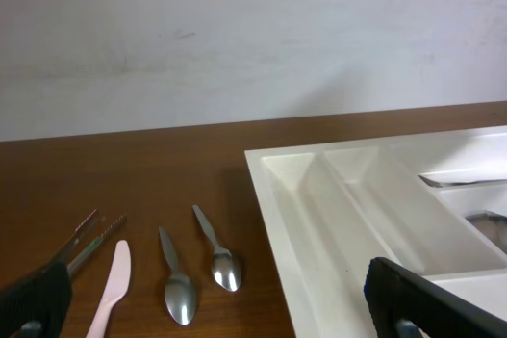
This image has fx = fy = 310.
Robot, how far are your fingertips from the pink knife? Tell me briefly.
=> Distance from the fingertips to the pink knife: 0.243 m.
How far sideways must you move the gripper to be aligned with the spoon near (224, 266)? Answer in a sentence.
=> Lining my fingers up with the spoon near (224, 266) takes a sideways move of 0.004 m right.
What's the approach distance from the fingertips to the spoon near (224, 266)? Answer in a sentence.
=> The axial distance from the jaws to the spoon near (224, 266) is 0.154 m.
